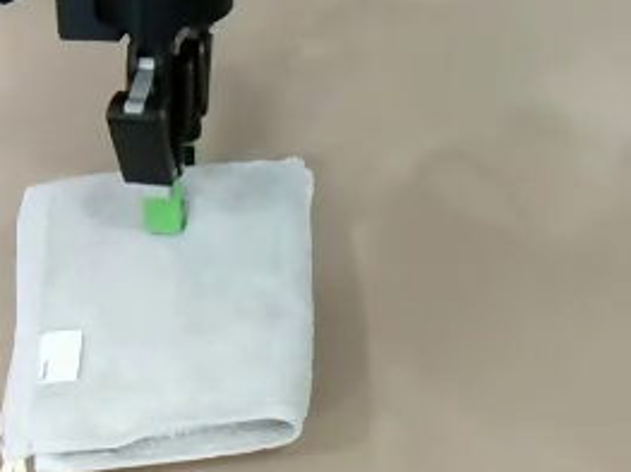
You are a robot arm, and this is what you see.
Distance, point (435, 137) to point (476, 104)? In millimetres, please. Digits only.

39

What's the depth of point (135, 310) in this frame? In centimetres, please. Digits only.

47.8

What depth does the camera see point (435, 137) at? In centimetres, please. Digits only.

54.5

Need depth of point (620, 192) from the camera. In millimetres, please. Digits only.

507

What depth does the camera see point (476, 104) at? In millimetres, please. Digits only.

557

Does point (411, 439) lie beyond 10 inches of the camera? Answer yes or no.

yes

